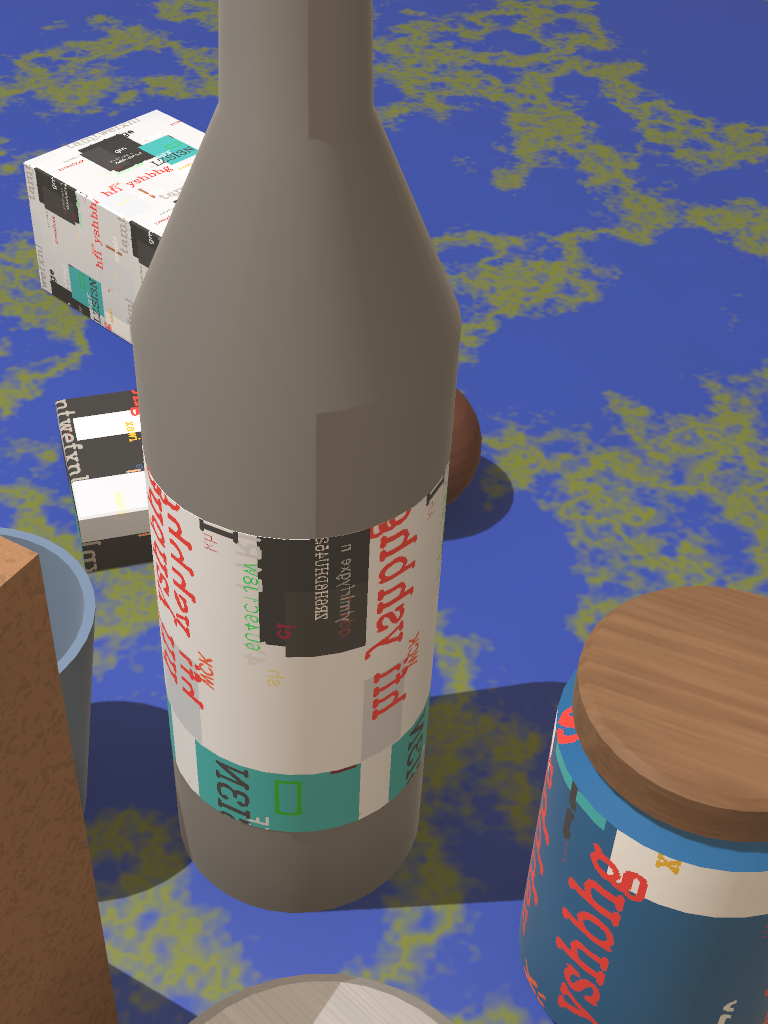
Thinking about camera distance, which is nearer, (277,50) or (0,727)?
(0,727)

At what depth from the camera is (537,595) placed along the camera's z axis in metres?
0.524

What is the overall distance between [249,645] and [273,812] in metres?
0.065

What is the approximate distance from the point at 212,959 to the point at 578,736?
5.54 inches

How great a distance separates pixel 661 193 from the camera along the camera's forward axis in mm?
762

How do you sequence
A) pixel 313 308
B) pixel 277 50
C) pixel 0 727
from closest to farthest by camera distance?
pixel 0 727 < pixel 277 50 < pixel 313 308

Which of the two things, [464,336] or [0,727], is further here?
[464,336]

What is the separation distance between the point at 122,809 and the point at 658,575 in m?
0.219

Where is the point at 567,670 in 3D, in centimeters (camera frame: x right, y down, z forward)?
(6.5, 5.6, 49.6)

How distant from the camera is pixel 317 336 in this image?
0.957 ft

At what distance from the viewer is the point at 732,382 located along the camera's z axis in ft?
2.072

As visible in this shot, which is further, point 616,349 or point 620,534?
point 616,349

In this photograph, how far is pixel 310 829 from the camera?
39.2 cm

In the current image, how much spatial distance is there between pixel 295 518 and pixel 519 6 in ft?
2.407

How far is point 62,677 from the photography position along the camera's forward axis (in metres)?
0.375

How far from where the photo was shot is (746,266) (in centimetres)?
70.8

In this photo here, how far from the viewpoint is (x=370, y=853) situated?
1.348 ft

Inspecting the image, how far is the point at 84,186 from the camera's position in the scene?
0.610 m

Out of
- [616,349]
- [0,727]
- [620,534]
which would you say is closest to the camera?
[0,727]

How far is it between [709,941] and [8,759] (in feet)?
0.615

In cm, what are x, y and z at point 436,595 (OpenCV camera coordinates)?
(1.4, 2.2, 37.1)

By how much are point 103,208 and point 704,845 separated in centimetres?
39.7

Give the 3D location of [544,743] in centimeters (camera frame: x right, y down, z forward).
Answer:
(5.4, 7.7, 47.1)
